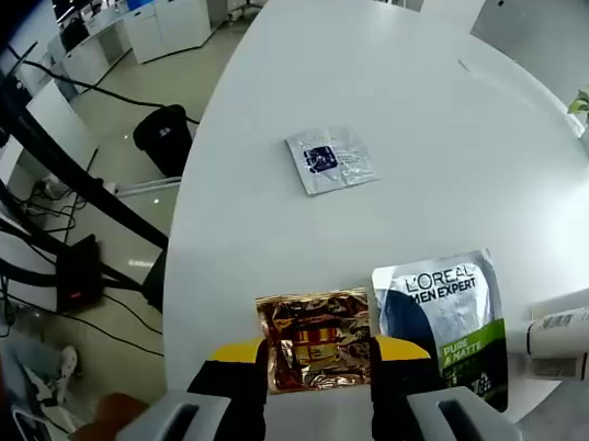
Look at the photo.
1. Find the distance between the surface at (304, 316) and the camera. Answer in centimetres. Number only.
11.9
2. Find the distance between the surface at (139, 336) and the camera. Answer in centimetres. Number only.
75.9
3. Find the distance between the surface at (482, 283) and the camera. Answer in centimetres. Number only.
13.8
4. Find the distance between the surface at (203, 297) and the camera. Answer in centimetres. Number only.
14.1
5. Find the distance between the surface at (340, 400) and the camera. Answer in centimetres. Number only.
11.2
6. Find the distance between the surface at (280, 208) and the camera. Answer in centimetres. Number only.
16.6
7. Given 300 cm, is the surface at (128, 194) nearer the camera than that?
Yes
8. How far is it from the surface at (482, 283) over to the surface at (304, 316)? Answer in centimetres. Number only.
14.9
